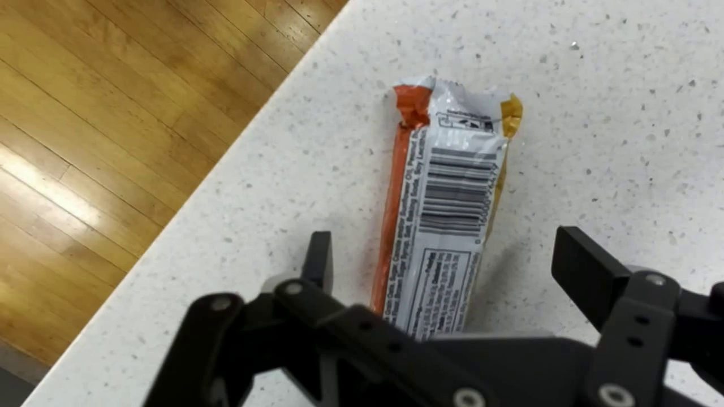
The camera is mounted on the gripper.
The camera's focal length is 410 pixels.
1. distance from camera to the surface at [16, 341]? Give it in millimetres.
About 1176 mm from the camera.
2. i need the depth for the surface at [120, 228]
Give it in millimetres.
The surface at [120, 228] sits about 1080 mm away.
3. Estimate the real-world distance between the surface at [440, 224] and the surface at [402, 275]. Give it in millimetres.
26 mm or so.
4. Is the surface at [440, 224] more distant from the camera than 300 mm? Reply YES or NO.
NO
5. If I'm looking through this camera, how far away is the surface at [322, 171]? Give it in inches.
I'd say 7 in.
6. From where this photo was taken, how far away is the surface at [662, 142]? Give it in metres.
0.17 m from the camera.
